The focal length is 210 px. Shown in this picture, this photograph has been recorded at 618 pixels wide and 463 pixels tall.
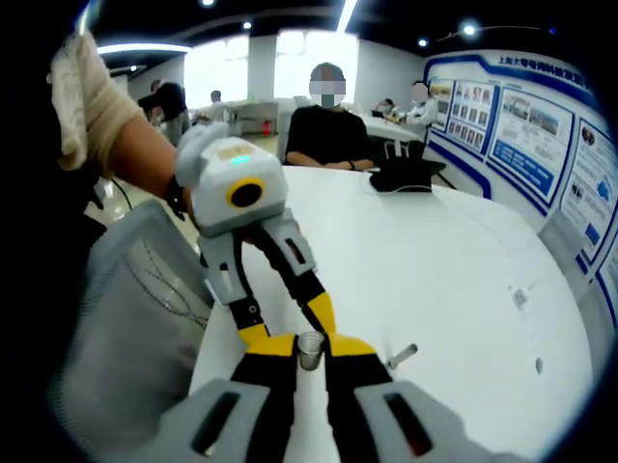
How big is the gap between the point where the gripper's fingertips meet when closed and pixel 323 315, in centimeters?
3.1

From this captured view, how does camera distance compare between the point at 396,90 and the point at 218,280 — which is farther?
the point at 396,90

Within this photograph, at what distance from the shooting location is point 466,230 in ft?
1.444

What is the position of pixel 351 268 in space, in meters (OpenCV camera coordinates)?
(0.062, 0.049, 0.322)

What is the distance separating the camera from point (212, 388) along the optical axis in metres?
0.046

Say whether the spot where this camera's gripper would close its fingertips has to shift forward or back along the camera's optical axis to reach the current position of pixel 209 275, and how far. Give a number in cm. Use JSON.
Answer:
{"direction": "forward", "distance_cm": 2.2}

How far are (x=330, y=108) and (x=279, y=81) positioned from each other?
363.9cm

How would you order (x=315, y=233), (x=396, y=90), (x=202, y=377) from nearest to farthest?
(x=202, y=377)
(x=315, y=233)
(x=396, y=90)

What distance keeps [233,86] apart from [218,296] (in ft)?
16.166

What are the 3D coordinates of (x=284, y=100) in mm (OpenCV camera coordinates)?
(-603, -2958, 3615)

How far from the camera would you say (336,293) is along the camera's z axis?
28.4 cm

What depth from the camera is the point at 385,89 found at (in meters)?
3.311

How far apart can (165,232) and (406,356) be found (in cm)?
31.0

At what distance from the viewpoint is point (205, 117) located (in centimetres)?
282.6

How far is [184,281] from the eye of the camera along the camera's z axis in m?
0.239

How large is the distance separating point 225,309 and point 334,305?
151mm

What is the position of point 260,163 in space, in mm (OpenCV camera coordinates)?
(-36, -52, 132)

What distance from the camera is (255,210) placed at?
0.158 meters

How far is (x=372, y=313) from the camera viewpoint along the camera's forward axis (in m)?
0.260

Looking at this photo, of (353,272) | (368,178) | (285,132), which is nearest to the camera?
(353,272)

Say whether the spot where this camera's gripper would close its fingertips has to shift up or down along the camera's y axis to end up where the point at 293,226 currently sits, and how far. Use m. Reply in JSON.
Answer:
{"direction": "up", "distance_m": 0.072}

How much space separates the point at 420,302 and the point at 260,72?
4859 mm

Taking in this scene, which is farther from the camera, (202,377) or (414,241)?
(414,241)

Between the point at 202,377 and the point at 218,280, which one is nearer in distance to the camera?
the point at 218,280

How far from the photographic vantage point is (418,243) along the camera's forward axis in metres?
0.383

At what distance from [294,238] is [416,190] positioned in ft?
1.813

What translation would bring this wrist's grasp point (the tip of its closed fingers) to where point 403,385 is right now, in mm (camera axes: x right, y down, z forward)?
(26, -13, -76)
